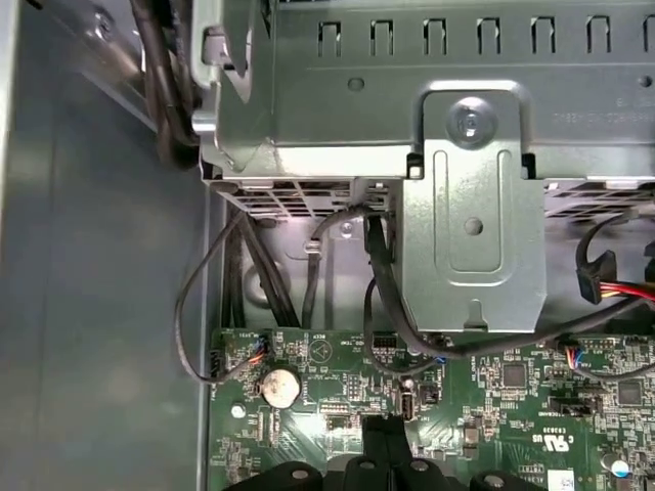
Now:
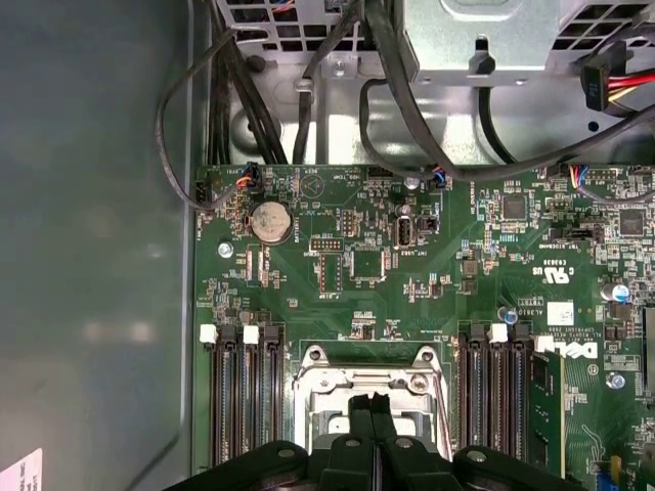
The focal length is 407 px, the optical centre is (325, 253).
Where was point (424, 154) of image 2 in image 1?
hidden
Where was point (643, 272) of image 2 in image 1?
[643, 442]
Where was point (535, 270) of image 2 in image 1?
[535, 438]
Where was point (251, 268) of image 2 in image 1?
[262, 429]
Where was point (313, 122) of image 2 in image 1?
[322, 278]
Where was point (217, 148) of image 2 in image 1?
[231, 306]
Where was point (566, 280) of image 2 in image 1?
[566, 448]
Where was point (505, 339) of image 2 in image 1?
out of view
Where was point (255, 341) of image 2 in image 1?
out of view
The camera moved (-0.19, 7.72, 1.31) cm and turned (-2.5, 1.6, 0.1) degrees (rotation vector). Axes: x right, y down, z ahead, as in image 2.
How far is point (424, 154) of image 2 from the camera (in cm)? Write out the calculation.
Same point in image 1: hidden, so can't triangulate
Estimated depth ≈ 21.9 cm
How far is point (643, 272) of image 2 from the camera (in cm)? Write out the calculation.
Same point in image 1: (643, 442)
Lens distortion: small
Corrected for the turn = (643, 442) rotated by (2.5, -1.6, -0.1) degrees = (620, 417)
Disparity in y = 417 - 272 = 145 px
Pixels from centre = 417 - 253 = 164 px
Depth = (focal length · move down - pixels from centre · move ahead) / disparity = (407 · 7.72 - 164 · 1.31) / 145 = (3142.04 - 214.84) / 145 = 2927.2 / 145 = 20.2 cm
